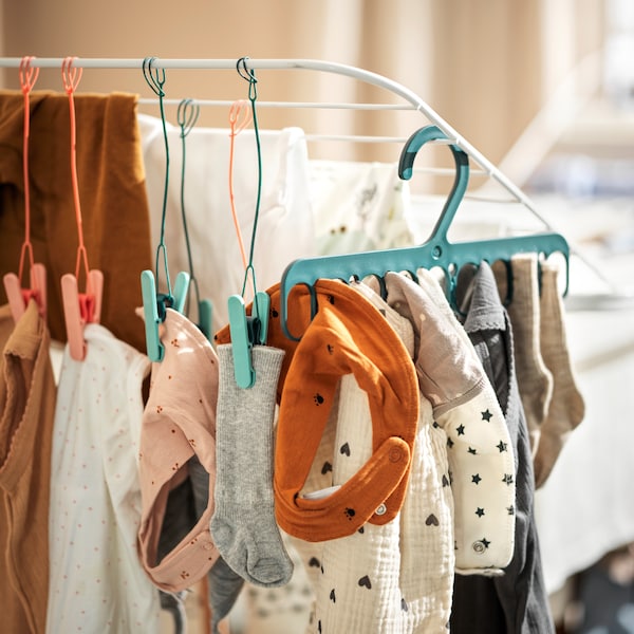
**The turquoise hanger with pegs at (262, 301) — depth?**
Around 0.853m

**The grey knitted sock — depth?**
Around 0.849m

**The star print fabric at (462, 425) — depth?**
Around 0.879m

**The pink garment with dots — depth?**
Around 0.893m

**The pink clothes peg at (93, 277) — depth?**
Around 0.949m

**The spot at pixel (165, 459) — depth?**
Around 0.894m

